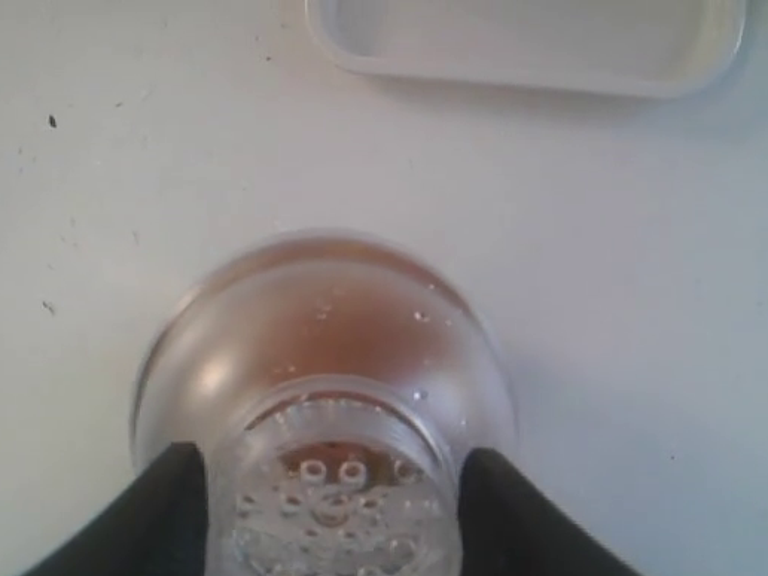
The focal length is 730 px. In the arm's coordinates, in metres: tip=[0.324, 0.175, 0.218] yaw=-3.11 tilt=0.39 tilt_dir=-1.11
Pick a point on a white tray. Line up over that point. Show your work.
White tray: at (639, 48)
Spot straight below the gripper: (395, 400)
Gap right in the picture ≈ 0.097 m
Gap up in the picture ≈ 0.150 m
Picture right, in the arm's axes = (cos(yaw), sin(yaw)) = (cos(-3.11), sin(-3.11)) = (-1.000, -0.032)
Picture up, in the arm's axes = (-sin(yaw), cos(yaw)) = (0.032, -1.000)
Move = gap right × picture right + gap up × picture up = 0.097 × (-1.000, -0.032) + 0.150 × (0.032, -1.000) = (-0.092, -0.153) m
Target = tip + move = (0.324, 0.175) + (-0.092, -0.153) = (0.232, 0.022) m
Distance to move = √((-0.092)² + (-0.153)²) = 0.179 m
Lined up to begin with (within 0.02 m)? 0.179 ≥ 0.02, so no
